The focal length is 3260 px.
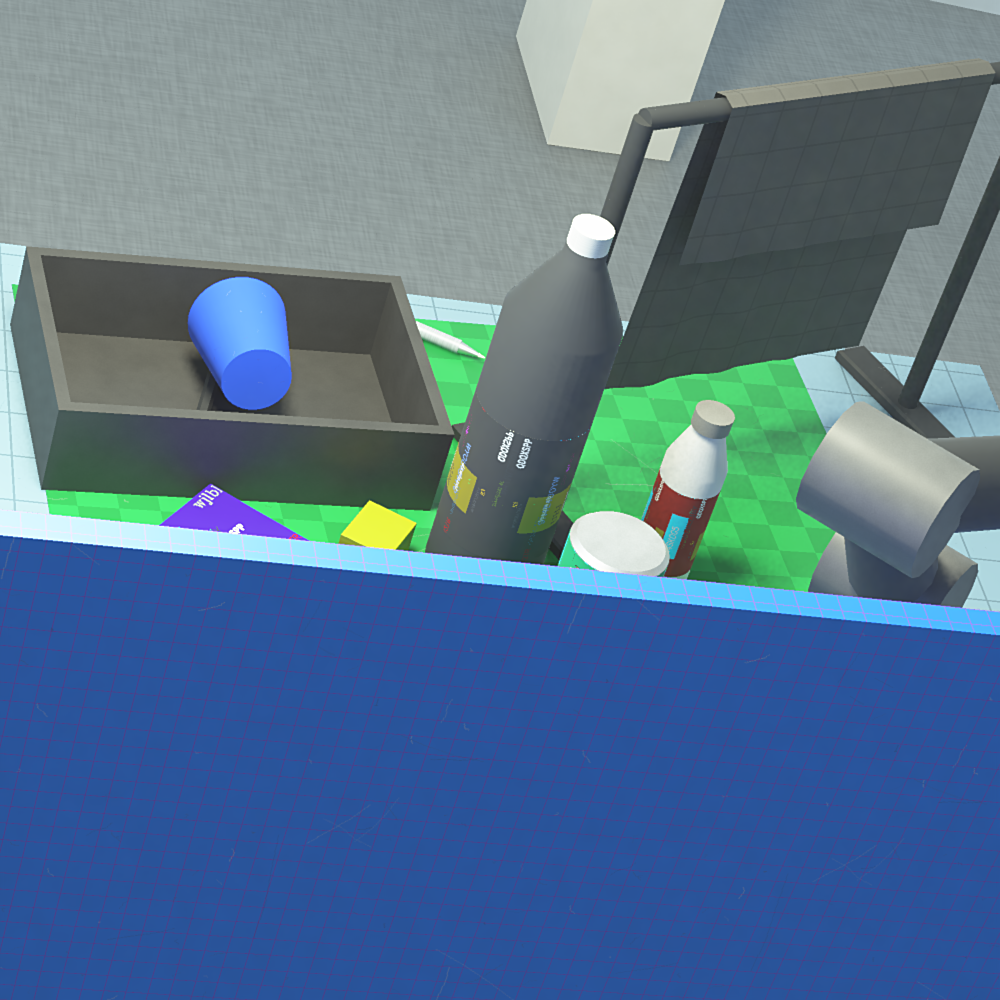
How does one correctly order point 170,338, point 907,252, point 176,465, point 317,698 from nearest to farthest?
point 317,698
point 176,465
point 170,338
point 907,252

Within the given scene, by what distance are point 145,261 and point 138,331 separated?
0.066 meters

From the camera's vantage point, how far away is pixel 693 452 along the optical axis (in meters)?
2.405

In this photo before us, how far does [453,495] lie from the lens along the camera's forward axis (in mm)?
2381

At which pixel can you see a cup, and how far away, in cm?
[243, 340], 244.4 cm

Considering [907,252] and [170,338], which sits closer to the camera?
[170,338]

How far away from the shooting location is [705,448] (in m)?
2.403

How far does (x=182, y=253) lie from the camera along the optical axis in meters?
3.915

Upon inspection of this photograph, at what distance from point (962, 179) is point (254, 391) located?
7.485 ft

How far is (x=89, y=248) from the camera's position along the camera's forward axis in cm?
387.3

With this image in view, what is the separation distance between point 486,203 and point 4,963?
245.6cm

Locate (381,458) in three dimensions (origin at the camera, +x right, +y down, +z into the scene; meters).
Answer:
(-0.089, -0.031, 2.433)

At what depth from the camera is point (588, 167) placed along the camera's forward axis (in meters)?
4.314

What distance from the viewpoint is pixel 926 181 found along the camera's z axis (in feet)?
8.302

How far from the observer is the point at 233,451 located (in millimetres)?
2396

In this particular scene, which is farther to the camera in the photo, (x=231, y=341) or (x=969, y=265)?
(x=969, y=265)

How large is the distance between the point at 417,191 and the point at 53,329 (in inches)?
70.31

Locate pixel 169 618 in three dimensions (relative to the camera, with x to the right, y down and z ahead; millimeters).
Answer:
(-170, 61, 1676)
